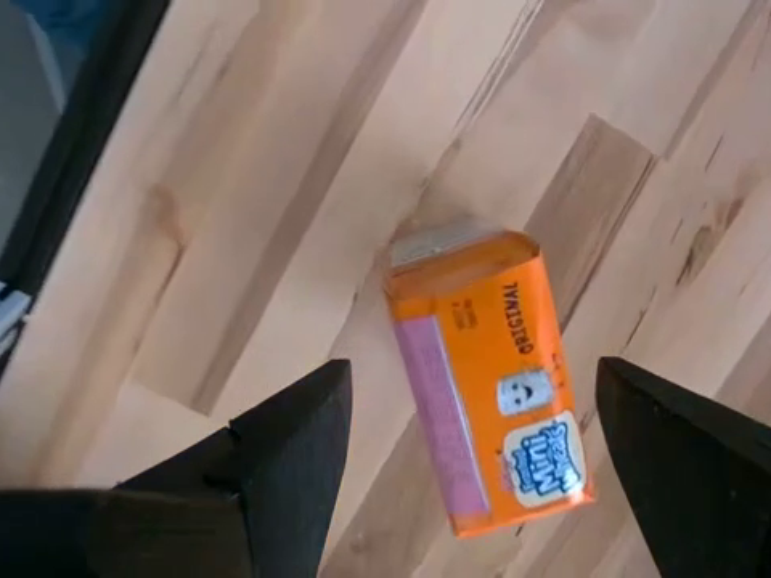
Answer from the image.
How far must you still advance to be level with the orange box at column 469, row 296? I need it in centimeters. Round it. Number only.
2
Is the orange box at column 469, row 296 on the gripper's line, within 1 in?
Yes.
